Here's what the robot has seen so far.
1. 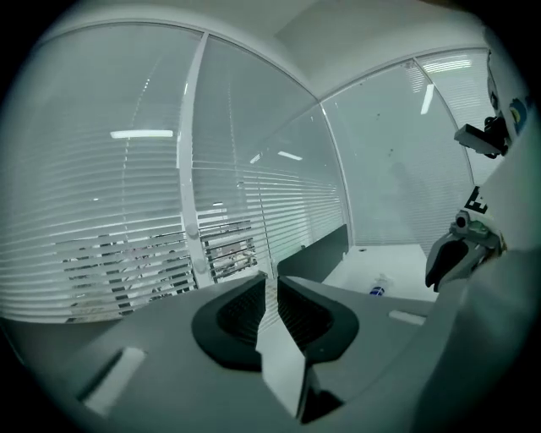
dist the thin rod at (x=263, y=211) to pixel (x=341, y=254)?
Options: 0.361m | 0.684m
0.684m
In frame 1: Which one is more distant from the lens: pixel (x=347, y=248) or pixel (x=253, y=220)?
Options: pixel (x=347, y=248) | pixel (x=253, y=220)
pixel (x=347, y=248)
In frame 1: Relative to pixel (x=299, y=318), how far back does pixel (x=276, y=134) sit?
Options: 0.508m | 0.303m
0.508m
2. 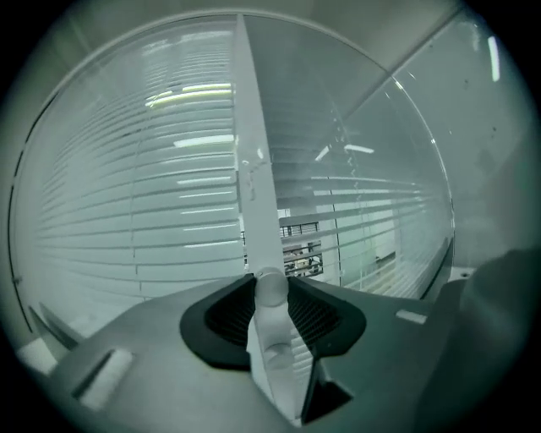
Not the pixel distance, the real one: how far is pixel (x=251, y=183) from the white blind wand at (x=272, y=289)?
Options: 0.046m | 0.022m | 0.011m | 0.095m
0.095m
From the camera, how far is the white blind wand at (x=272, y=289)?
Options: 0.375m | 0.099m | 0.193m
0.099m
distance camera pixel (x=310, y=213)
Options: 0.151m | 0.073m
0.151m
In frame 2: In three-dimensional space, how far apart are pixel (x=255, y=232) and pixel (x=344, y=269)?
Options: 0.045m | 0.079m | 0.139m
0.139m
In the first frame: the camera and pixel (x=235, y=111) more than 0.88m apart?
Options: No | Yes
No
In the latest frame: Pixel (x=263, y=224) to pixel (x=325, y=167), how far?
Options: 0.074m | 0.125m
0.125m
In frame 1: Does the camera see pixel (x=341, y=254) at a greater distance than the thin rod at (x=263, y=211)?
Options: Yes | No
Yes
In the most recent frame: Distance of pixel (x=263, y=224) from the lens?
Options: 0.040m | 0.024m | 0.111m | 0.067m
0.111m
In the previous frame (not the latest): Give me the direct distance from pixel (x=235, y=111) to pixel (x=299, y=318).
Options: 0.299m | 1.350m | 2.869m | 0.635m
0.635m
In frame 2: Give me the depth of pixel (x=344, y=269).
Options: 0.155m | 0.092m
0.155m
